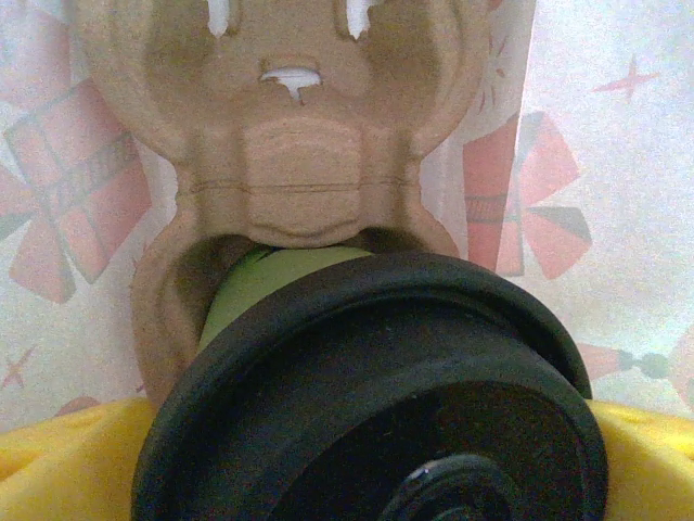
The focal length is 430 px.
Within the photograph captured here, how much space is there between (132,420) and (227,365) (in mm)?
35

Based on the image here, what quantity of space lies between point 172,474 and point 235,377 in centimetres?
1.8

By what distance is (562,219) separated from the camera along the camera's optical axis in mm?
174

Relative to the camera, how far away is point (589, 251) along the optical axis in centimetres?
17.8

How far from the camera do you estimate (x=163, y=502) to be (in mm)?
67

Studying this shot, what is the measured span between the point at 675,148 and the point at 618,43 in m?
0.047

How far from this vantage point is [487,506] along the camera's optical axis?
69mm

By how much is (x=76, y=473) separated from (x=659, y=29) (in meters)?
0.211

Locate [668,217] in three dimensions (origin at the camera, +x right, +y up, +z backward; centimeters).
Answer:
(13.2, 1.7, -17.3)

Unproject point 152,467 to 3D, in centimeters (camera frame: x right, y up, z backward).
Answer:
(-3.0, -3.2, -6.5)

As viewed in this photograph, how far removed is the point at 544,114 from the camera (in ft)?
0.527

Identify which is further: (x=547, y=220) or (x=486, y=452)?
(x=547, y=220)

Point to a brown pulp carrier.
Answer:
(293, 163)

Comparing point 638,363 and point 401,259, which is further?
point 638,363

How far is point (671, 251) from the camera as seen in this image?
178 mm

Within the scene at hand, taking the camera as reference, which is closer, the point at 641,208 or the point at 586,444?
the point at 586,444

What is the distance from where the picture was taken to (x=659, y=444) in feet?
0.222

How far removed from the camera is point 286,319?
68mm
